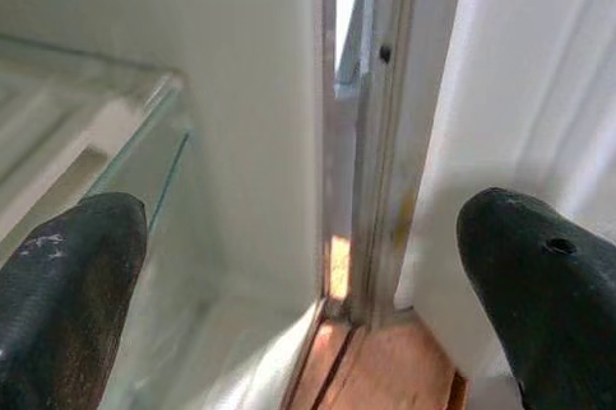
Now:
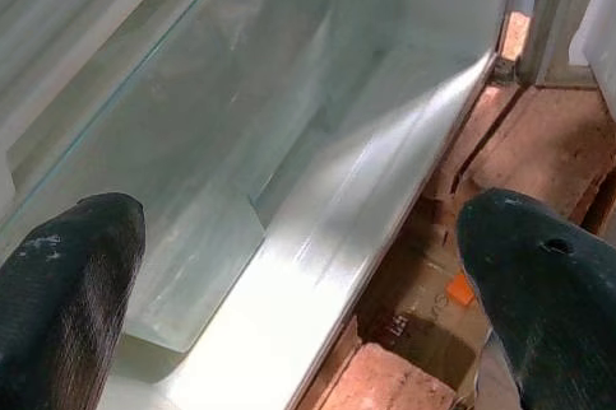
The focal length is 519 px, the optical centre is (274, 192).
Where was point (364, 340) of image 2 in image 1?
out of view
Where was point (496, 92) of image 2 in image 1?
[329, 332]
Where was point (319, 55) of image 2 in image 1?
[123, 351]
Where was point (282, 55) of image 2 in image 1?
hidden
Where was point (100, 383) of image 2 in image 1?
on the gripper
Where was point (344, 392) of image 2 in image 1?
out of view
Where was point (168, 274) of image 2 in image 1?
out of view
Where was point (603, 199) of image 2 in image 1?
out of view
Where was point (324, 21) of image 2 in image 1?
hidden
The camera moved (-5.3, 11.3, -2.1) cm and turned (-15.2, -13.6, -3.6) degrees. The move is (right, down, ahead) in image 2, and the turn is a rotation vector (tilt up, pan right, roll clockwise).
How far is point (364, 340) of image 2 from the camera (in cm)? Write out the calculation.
Match in image 1: out of view, so can't triangulate
Depth by eye: about 63.9 cm
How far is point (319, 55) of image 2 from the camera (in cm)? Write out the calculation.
Match in image 1: (123, 351)
Lens distortion: small
With the camera's turn undone = (123, 351) rotated by (15.2, 13.6, 3.6) degrees = (250, 200)
Disparity in y = 200 - 55 = 145 px
Pixels from centre = 200 - 192 = 8 px
Depth = (focal length * move down - pixels from centre * move ahead) / disparity = (519 * 11.3 - 8 * (-2.1)) / 145 = (5864.7 - (-16.8)) / 145 = 5881.5 / 145 = 40.6 cm
